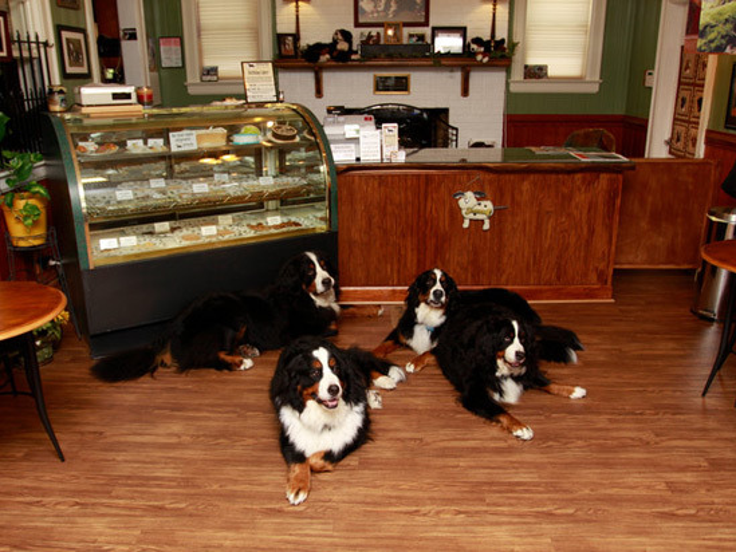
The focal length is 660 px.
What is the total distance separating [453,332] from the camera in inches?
149

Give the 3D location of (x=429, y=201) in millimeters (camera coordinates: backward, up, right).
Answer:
(-4995, 559, 462)

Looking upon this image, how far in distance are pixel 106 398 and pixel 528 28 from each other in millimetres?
7375

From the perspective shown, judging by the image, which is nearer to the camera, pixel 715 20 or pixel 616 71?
pixel 715 20

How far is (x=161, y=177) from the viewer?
171 inches

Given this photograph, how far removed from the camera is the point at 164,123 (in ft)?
14.0

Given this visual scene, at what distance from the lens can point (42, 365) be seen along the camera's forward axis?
411 centimetres

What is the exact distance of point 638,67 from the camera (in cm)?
842

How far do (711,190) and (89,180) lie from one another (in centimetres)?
480

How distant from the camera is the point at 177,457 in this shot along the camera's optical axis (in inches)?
125

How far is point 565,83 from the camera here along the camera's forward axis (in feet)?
29.4

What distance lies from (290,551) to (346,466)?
1.96ft

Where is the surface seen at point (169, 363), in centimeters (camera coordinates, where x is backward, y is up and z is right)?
(-412, -55, -124)

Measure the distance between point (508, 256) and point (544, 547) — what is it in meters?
2.86

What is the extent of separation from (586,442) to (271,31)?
717 centimetres

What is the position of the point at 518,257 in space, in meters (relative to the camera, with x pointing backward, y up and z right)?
(-5.12, 0.14, 1.15)

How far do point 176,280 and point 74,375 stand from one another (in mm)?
840

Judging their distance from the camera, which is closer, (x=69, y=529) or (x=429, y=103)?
(x=69, y=529)

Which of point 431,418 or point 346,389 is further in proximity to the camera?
point 431,418

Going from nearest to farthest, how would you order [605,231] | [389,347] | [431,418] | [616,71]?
1. [431,418]
2. [389,347]
3. [605,231]
4. [616,71]

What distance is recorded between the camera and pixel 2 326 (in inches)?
96.1

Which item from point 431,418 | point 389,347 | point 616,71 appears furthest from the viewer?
point 616,71

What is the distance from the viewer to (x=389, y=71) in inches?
346
